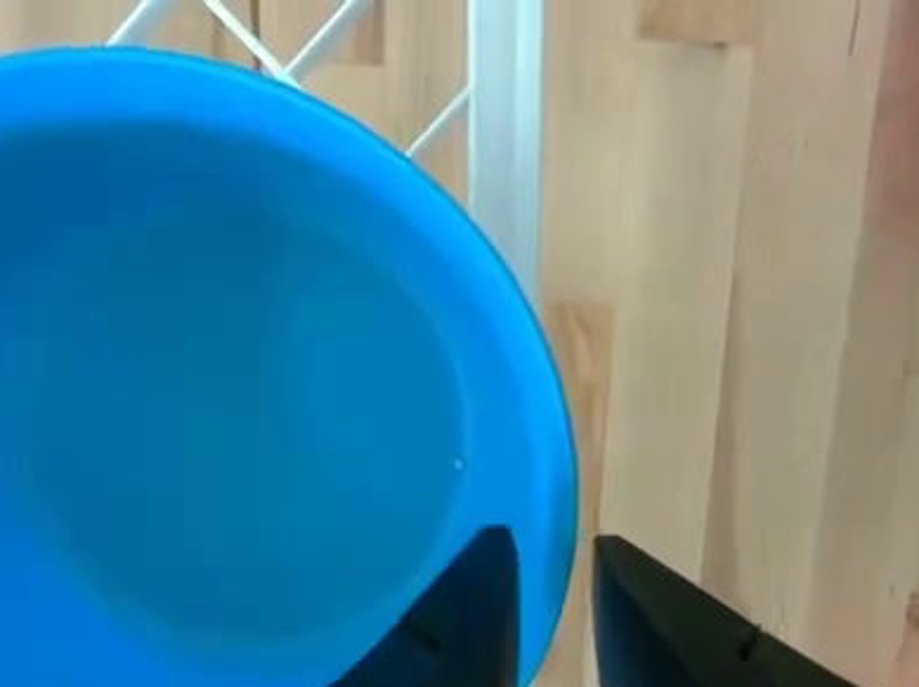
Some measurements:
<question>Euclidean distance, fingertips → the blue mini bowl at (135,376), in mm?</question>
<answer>84</answer>
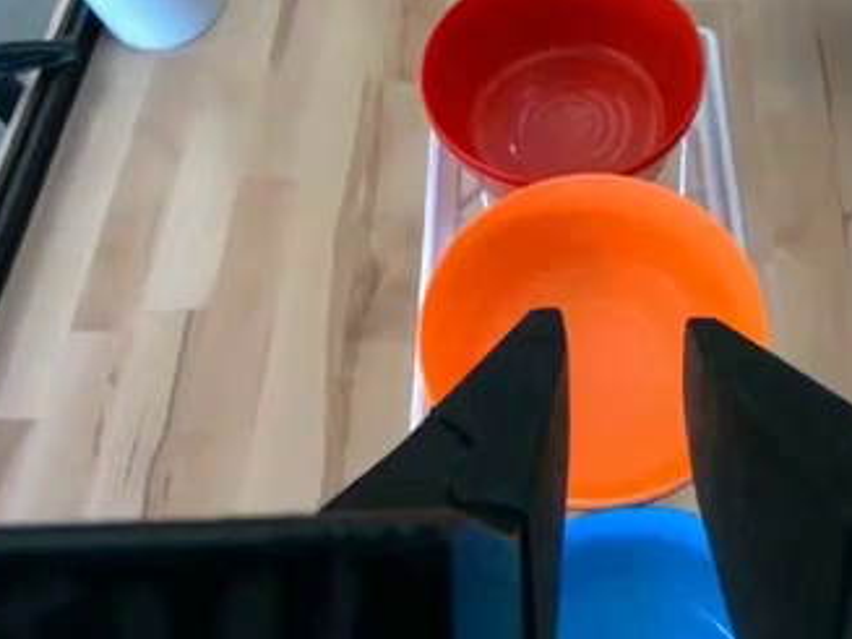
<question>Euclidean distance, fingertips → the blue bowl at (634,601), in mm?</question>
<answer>199</answer>
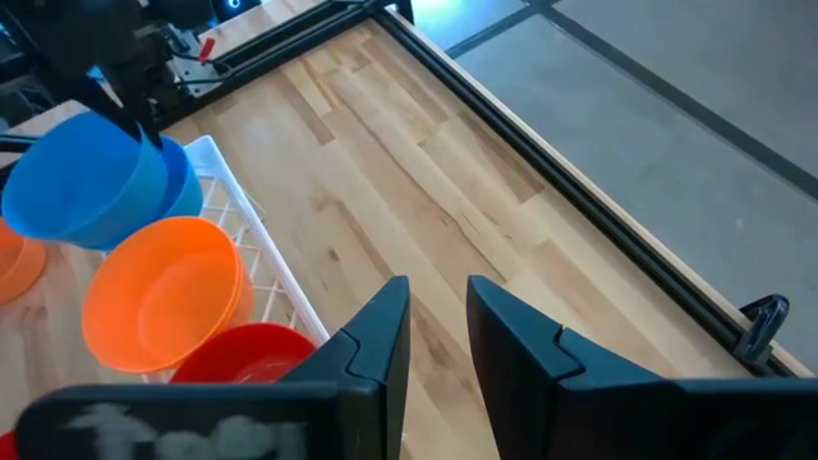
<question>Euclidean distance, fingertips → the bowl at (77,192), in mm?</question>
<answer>401</answer>
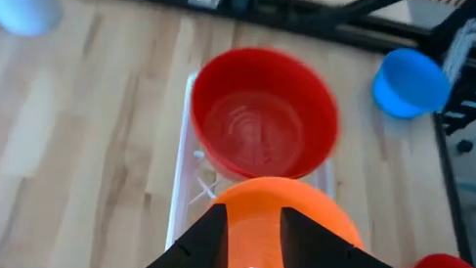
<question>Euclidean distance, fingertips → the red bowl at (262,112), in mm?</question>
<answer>198</answer>
